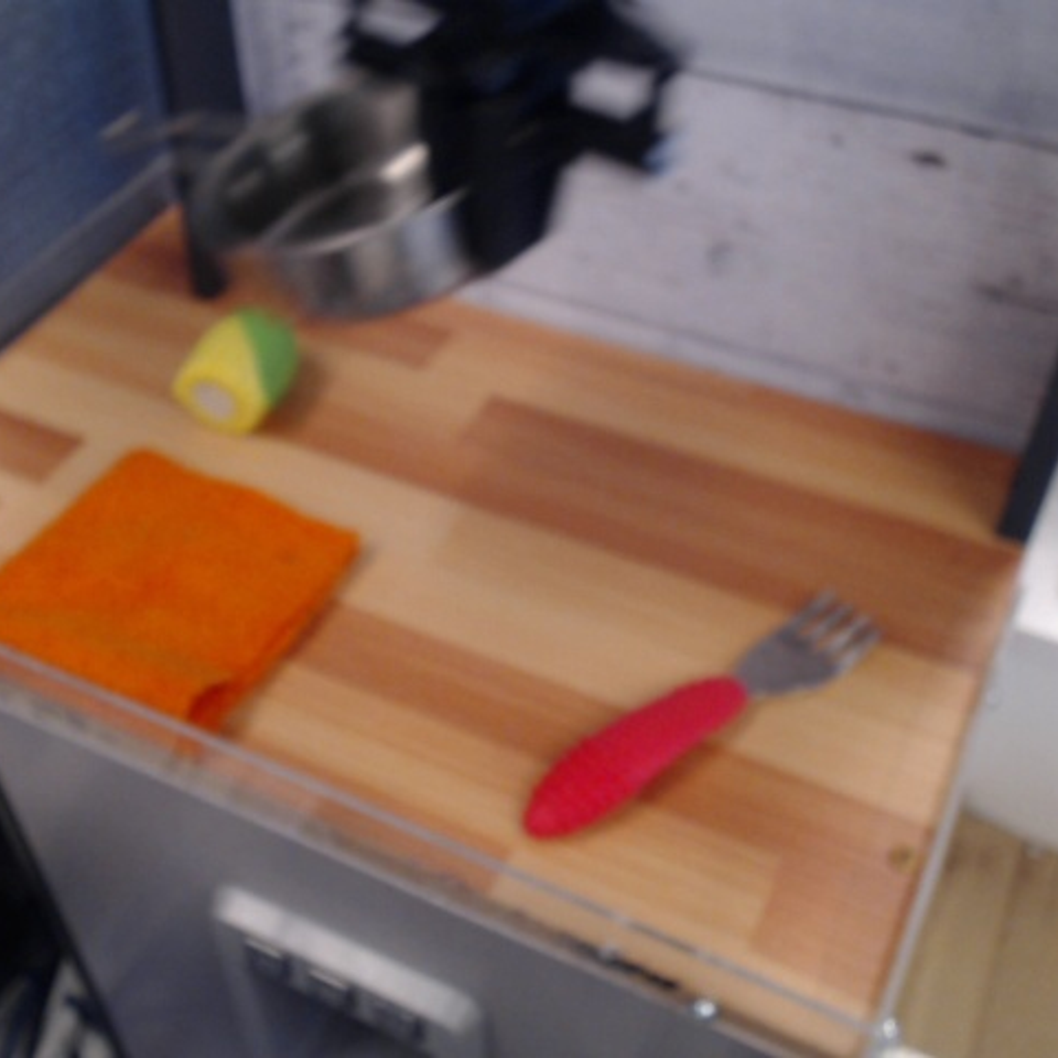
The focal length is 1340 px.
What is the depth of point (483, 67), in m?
0.339
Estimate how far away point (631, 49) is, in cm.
30.4
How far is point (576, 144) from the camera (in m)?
0.325
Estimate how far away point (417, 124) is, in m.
0.343
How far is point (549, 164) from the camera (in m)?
0.354
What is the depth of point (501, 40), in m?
0.313
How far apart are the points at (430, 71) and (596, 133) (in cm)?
4.6
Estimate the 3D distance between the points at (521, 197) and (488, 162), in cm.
1.2
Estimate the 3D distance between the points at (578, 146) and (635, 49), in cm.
2.9
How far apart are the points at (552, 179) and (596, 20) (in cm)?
5.0
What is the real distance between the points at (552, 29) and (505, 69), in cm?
2.7
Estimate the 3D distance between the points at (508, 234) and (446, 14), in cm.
5.6
